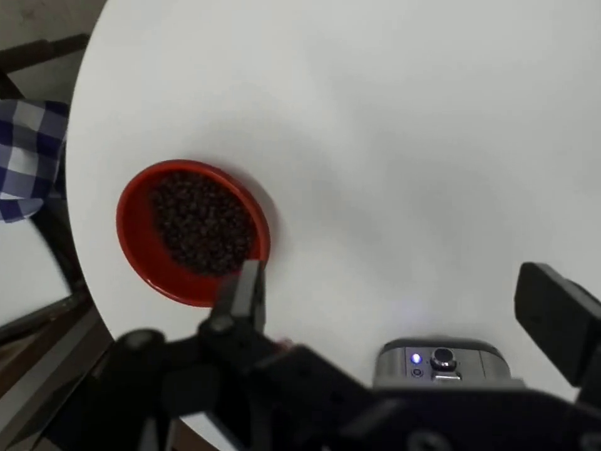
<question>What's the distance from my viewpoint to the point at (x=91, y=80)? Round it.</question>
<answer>Maybe 50 cm.</answer>
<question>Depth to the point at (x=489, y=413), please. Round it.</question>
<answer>About 9 cm.</answer>
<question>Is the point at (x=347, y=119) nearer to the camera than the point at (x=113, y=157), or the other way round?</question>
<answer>The point at (x=347, y=119) is closest.</answer>
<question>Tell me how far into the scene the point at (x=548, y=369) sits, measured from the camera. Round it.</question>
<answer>About 52 cm.</answer>
